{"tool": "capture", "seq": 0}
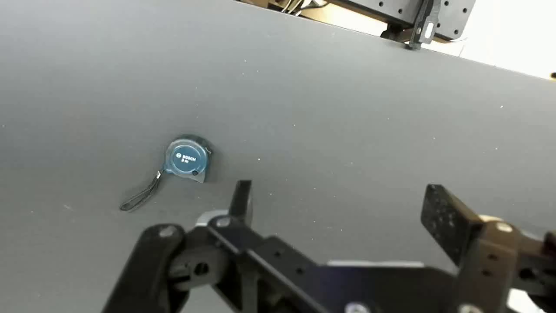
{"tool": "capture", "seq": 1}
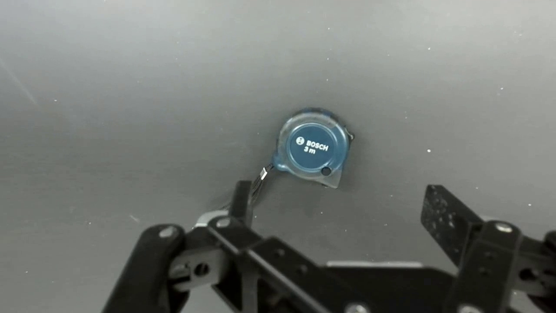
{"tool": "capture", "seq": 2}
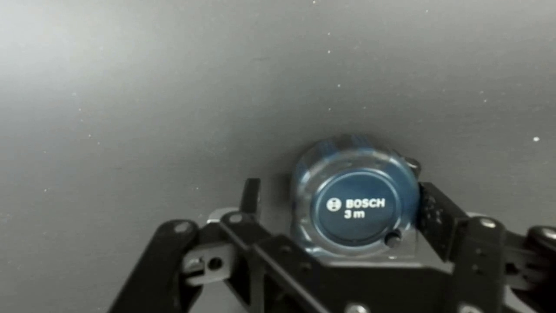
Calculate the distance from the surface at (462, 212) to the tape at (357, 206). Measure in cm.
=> 4.3 cm
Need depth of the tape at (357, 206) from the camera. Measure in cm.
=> 15.0 cm
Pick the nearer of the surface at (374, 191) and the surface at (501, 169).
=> The surface at (374, 191)
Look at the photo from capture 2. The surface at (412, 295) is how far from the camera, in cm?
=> 8.5 cm
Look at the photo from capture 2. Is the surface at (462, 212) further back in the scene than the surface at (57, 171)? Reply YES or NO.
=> NO
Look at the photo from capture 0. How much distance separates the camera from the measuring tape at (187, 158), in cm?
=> 44.6 cm
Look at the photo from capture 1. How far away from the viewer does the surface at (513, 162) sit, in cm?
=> 27.7 cm
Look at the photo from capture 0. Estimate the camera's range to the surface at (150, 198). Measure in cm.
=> 48.9 cm
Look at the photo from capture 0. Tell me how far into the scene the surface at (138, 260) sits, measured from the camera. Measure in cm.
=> 9.4 cm
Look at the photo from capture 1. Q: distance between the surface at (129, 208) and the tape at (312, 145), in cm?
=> 20.7 cm
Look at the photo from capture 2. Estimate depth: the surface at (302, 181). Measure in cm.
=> 15.0 cm
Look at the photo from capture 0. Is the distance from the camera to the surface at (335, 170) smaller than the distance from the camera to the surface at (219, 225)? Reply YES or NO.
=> NO
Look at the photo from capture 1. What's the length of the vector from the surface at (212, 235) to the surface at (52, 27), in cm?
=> 30.8 cm
